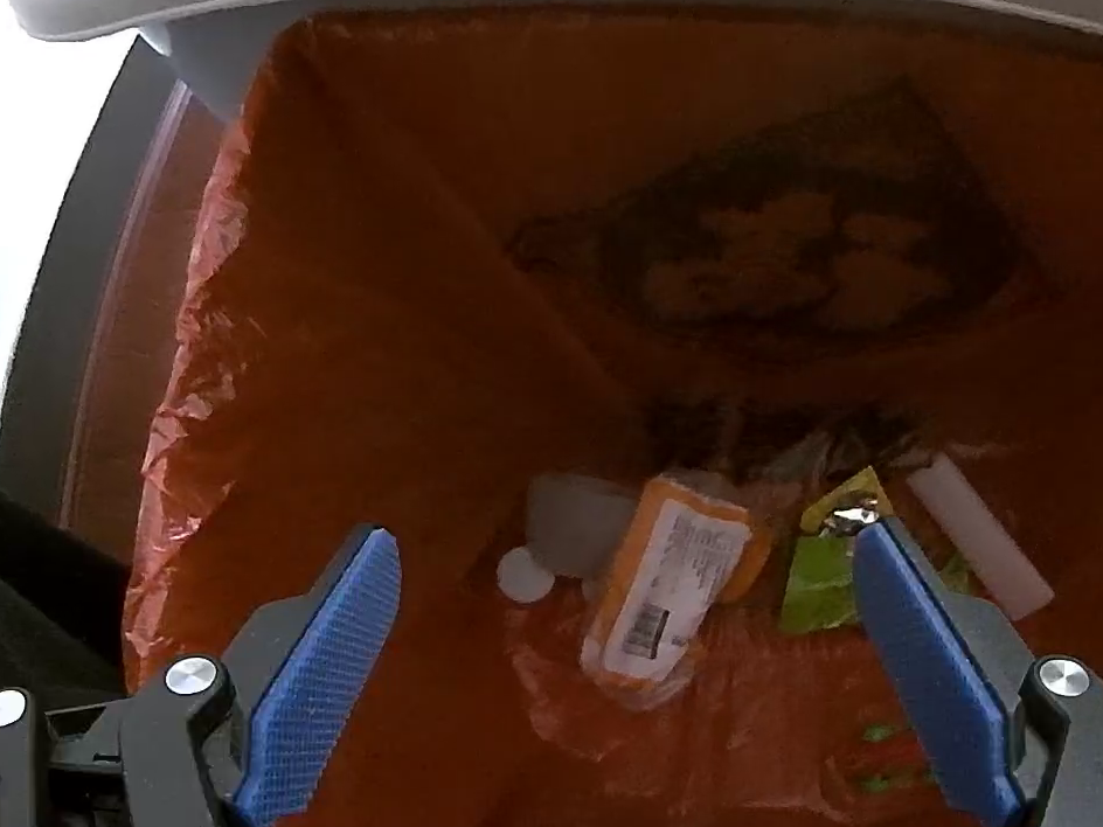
**How do I get the green wrapper seen at column 819, row 586 to the location of the white tube seen at column 977, row 551? Answer in camera directions: left/right, up/down, forward/back. Measure in m. Positive means right and down and forward.**
[+0.100, -0.010, +0.008]

**Considering only width, is the orange packet too wide to pass between fingers opened to 0.12 metres? Reply YES or NO.**
NO

**Please say whether the orange packet appears left or right of the white tube in the photo.**
left

